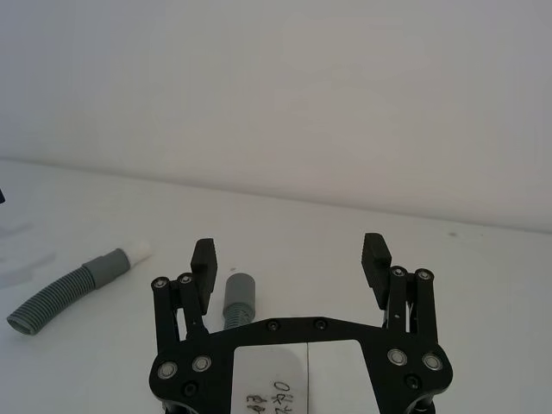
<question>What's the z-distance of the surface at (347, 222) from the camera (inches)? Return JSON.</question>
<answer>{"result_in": 17.3}</answer>
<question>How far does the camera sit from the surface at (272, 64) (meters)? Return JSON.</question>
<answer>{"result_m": 0.405}</answer>
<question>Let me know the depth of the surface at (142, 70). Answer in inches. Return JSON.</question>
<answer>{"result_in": 17.6}</answer>
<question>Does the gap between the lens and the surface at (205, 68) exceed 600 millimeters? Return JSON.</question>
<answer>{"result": false}</answer>
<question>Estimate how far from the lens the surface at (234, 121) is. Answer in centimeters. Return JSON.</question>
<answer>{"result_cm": 45.5}</answer>
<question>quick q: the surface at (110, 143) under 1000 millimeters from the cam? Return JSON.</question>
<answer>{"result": true}</answer>
